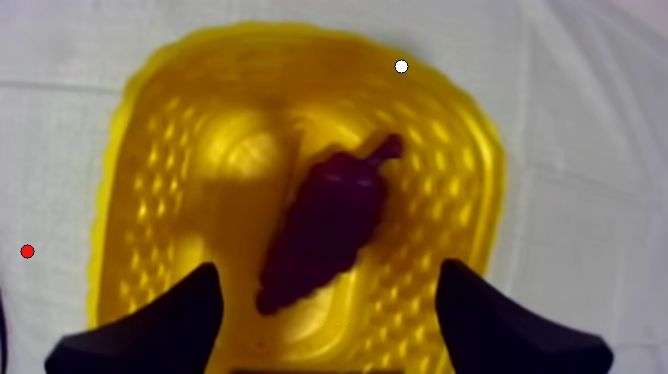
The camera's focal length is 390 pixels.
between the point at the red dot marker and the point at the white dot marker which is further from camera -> the point at the red dot marker
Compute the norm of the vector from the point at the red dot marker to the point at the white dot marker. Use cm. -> 29.0 cm
